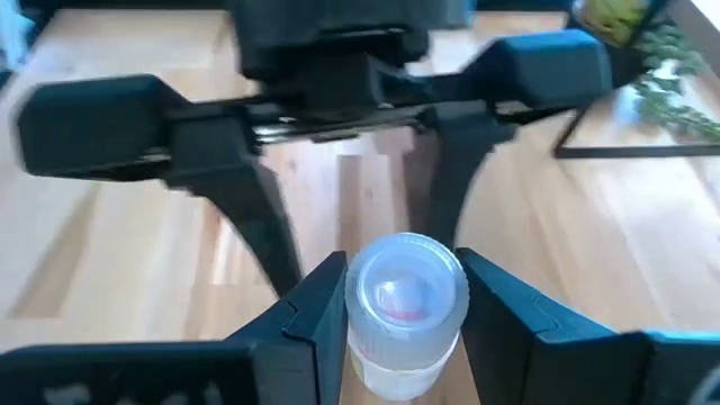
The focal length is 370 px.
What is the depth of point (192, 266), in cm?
25.5
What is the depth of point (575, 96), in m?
0.127
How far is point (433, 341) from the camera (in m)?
0.088
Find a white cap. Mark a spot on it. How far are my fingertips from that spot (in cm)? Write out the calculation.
Where the fingertips would meet: pixel (403, 265), depth: about 10.9 cm
White cap: pixel (406, 285), depth: about 9.2 cm
Ahead = object depth - fingertip depth = 9.2 - 10.9 = -1.7 cm
Right of the fingertips: about -0.1 cm
Down from the fingertips: about 0.2 cm
Straight-line distance = sqrt(ahead^2 + right^2 + down^2) = sqrt((-1.7)^2 + (-0.1)^2 + 0.2^2) = 1.7 cm
